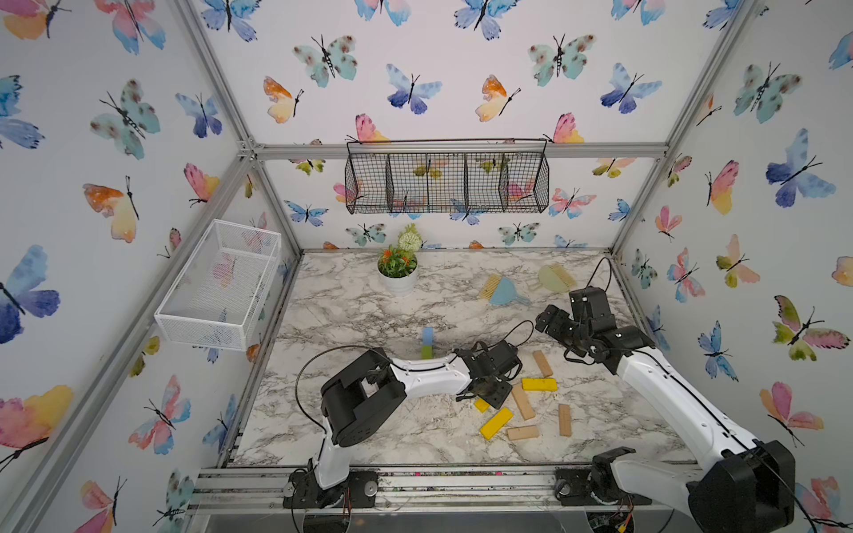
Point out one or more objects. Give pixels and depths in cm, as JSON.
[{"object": "yellow block", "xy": [496, 423], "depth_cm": 84.4}, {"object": "yellow block", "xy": [528, 383], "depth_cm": 90.8}, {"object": "potted plant white pot", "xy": [397, 266], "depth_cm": 97.6}, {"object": "aluminium base rail", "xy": [417, 486], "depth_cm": 76.2}]
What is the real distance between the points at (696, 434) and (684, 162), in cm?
79.1
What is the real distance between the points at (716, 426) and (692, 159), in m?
0.763
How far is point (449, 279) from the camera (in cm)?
115.5
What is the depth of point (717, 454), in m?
0.414
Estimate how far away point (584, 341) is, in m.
0.612
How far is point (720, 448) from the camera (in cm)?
41.5
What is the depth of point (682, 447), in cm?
81.4
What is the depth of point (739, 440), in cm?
41.8
